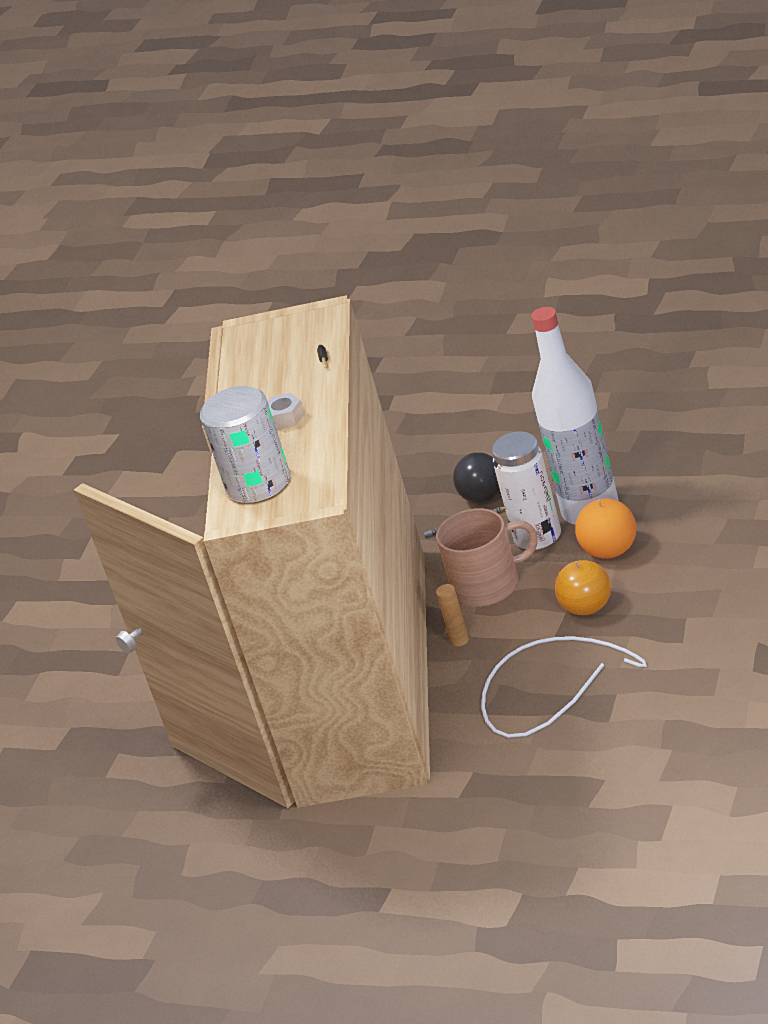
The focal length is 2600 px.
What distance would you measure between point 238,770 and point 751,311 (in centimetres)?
105.8

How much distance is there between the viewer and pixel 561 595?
3.155 meters

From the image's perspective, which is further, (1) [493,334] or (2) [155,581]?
(1) [493,334]

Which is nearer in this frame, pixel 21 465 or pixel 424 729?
pixel 424 729

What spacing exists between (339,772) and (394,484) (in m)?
0.397

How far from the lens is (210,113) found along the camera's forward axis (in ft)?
14.790

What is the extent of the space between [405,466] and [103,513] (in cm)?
70.0

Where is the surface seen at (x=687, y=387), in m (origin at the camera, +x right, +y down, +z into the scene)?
(0.410, -0.168, 3.513)

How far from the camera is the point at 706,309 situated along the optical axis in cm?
365.3

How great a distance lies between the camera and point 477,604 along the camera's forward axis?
10.635 feet

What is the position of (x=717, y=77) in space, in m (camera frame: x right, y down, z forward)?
(0.535, -0.698, 4.180)

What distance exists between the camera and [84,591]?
346.9 cm

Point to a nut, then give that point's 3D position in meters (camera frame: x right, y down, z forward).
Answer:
(286, 410), at (-0.109, -0.114, 2.923)

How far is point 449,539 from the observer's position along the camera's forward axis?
3265mm

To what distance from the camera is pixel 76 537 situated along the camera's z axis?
140.71 inches

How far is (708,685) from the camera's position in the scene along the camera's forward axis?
3.025 m

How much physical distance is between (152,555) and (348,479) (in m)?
0.240

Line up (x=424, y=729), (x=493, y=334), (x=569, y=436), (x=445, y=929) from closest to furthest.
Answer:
(x=445, y=929) → (x=424, y=729) → (x=569, y=436) → (x=493, y=334)
